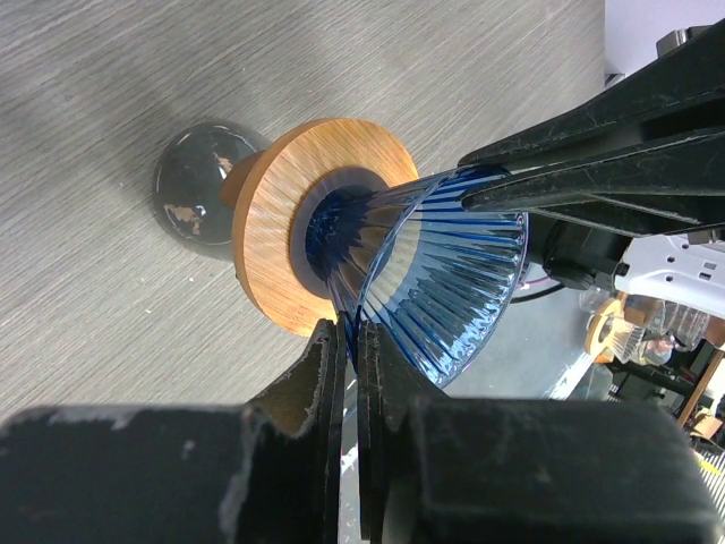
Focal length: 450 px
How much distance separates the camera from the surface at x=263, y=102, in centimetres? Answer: I'd estimate 30.4 centimetres.
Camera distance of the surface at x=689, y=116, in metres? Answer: About 0.124 metres.
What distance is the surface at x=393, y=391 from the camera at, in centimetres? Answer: Maybe 8.4 centimetres.
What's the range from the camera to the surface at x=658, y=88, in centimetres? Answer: Around 12.2 centimetres.
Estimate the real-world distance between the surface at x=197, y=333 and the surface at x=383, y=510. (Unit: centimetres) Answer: It's about 29.3 centimetres.
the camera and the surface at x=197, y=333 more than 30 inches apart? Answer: No
